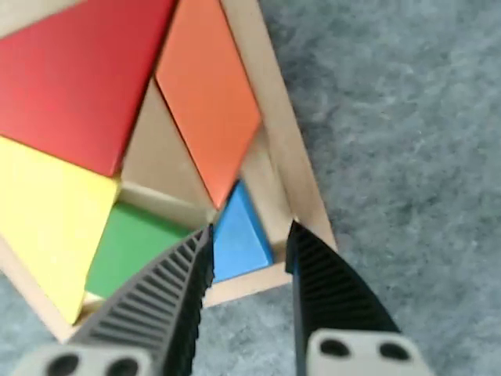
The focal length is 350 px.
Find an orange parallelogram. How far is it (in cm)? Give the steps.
Position in the image: (207, 103)
Edge pixels: (171, 114), (249, 86)
Size in pixels = sqrt((249 - 171)^2 + (114 - 86)^2) = 83 px
True size ≈ 2.6 cm
Depth = focal length * true size / size in pixels = 350 * 2.6 / 83 = 11.0 cm
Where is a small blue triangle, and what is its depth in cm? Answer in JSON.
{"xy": [239, 244], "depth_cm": 13.5}
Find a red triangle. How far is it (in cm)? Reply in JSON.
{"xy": [74, 77], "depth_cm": 10.8}
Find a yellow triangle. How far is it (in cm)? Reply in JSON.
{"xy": [43, 212], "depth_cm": 12.8}
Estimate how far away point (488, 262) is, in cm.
14.3
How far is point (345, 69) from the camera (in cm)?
11.4
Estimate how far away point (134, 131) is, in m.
0.116
